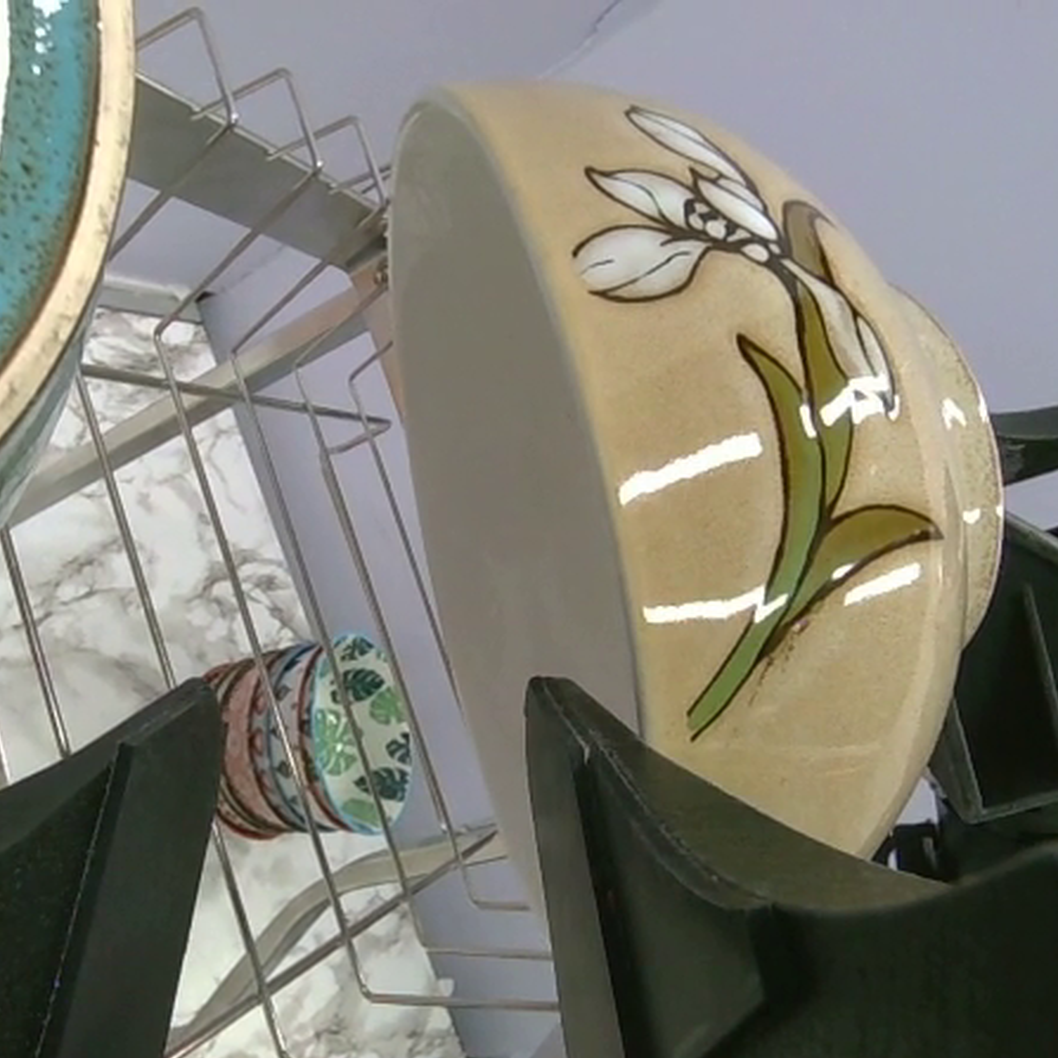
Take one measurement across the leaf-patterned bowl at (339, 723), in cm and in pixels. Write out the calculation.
Actual size ≈ 11.9 cm
Edges: (336, 639), (380, 831)
Size in pixels = √((380 - 336)² + (831 - 639)²) = 197 px
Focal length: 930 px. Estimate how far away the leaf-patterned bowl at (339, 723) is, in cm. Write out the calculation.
Depth = focal length × actual size / size in pixels = 930 × 11.9 / 197 = 56.2 cm
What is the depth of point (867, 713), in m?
0.141
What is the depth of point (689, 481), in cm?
13.3
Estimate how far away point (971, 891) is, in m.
0.039
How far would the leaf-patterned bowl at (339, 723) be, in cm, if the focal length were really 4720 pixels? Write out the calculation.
Depth = focal length × actual size / size in pixels = 4720 × 11.9 / 197 = 285.1 cm
